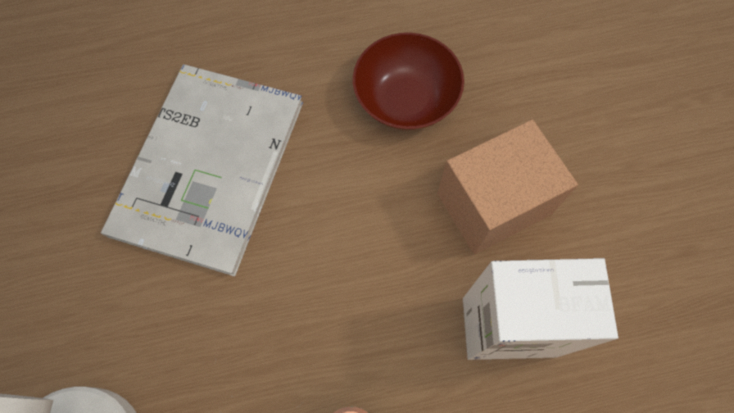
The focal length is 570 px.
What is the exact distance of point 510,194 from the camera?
1.919ft

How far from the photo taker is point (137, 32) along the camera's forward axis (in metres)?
0.78

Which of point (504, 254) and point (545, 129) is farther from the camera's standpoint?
point (545, 129)

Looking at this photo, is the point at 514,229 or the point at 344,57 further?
the point at 344,57

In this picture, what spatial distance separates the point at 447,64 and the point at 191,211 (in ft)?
1.20

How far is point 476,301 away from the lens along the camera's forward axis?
1.843ft

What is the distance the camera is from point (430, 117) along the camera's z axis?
71.2 centimetres

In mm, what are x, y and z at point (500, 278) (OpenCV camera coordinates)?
(114, 61, 481)

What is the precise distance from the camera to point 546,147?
23.74 inches

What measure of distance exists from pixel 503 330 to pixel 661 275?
0.29m

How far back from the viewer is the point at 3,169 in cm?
70.8

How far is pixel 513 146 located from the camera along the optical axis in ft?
1.98

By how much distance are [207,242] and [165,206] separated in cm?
7.1

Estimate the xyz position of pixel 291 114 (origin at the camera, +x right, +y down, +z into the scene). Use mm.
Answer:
(-95, -116, 711)

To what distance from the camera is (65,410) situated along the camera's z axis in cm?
57.5

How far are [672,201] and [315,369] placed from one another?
468 mm

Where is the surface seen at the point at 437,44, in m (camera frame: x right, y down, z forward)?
(0.089, -0.204, 0.713)

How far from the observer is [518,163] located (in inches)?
23.50

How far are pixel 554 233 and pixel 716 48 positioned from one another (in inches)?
14.03

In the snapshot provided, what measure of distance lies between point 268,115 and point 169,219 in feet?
0.57
